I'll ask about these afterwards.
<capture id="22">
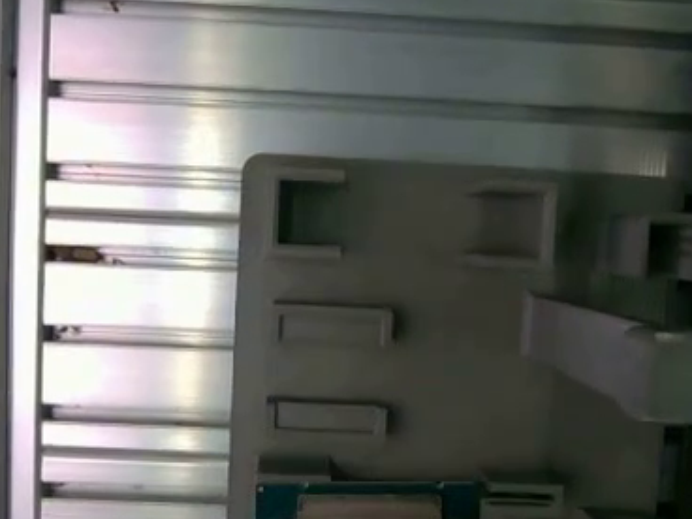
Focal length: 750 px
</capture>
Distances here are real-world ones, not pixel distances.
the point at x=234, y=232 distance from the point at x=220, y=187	2.3cm
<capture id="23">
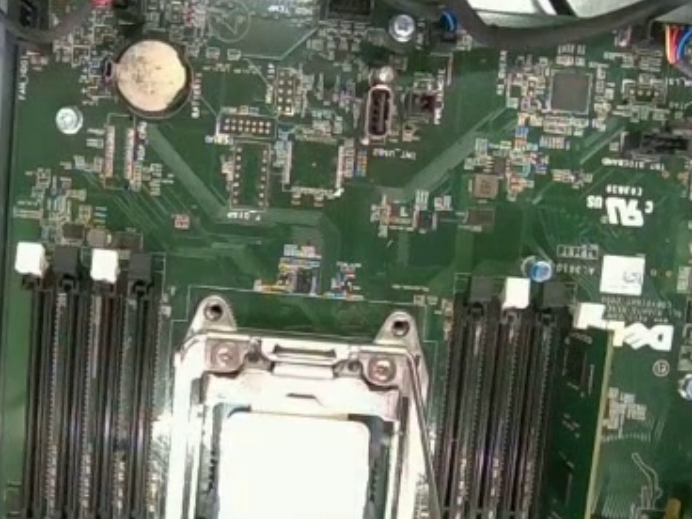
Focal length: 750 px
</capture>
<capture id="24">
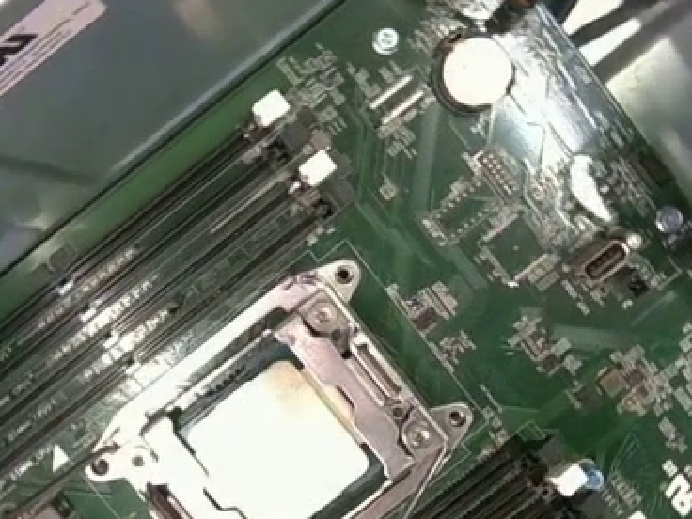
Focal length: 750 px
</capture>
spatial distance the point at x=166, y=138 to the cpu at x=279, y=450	9.8cm
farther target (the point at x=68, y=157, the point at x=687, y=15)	The point at x=687, y=15
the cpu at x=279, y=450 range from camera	21.9cm
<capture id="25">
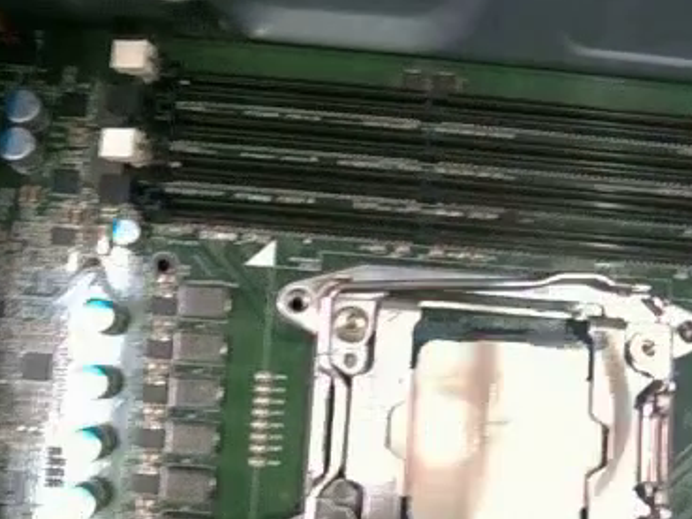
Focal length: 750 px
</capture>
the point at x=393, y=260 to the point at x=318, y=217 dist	2.1cm
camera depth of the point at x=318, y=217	17.9cm
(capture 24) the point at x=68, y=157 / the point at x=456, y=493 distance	14.8cm
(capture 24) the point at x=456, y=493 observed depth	22.7cm
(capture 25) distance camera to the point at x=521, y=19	17.1cm
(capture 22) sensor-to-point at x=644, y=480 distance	37.7cm
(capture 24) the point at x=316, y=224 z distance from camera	22.1cm
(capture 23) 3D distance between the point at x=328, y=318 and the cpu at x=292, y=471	4.7cm
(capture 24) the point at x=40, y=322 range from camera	22.0cm
